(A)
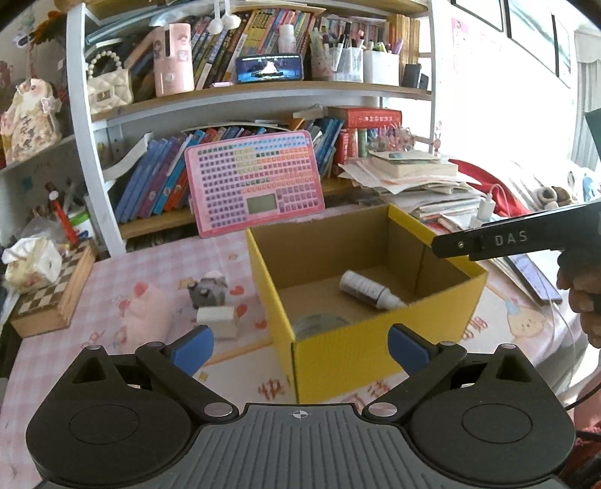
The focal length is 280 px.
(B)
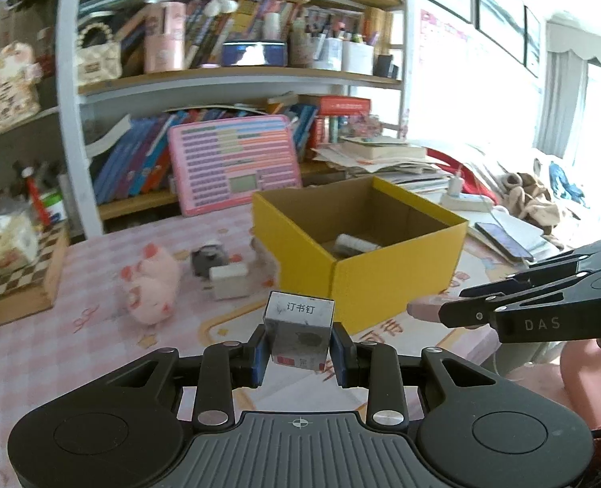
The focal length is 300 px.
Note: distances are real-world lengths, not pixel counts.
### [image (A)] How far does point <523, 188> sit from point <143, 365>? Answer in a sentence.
The actual distance between point <143, 365> and point <523, 188> is close to 173.5 cm.

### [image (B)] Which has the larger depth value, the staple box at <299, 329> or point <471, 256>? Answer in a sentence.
Of the two, the staple box at <299, 329> and point <471, 256>, the farther is point <471, 256>.

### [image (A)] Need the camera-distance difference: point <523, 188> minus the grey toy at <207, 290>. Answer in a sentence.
The range offset of point <523, 188> beyond the grey toy at <207, 290> is 76.2 cm.

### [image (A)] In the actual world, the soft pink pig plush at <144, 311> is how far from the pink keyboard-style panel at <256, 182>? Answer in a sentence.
A string stretched from the soft pink pig plush at <144, 311> to the pink keyboard-style panel at <256, 182> would measure 42.4 cm.

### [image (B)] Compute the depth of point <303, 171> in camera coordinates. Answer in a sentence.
Seen from the camera, point <303, 171> lies at a depth of 83.1 cm.

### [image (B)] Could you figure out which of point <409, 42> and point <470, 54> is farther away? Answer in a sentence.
Of point <409, 42> and point <470, 54>, the one farther from the camera is point <470, 54>.

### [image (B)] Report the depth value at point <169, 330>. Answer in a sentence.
The distance from the camera to point <169, 330> is 34.7 cm.

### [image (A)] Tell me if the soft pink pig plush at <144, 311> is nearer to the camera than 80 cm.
Yes

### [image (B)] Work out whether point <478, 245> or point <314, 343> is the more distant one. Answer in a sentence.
Of point <478, 245> and point <314, 343>, the more distant from the viewpoint is point <478, 245>.

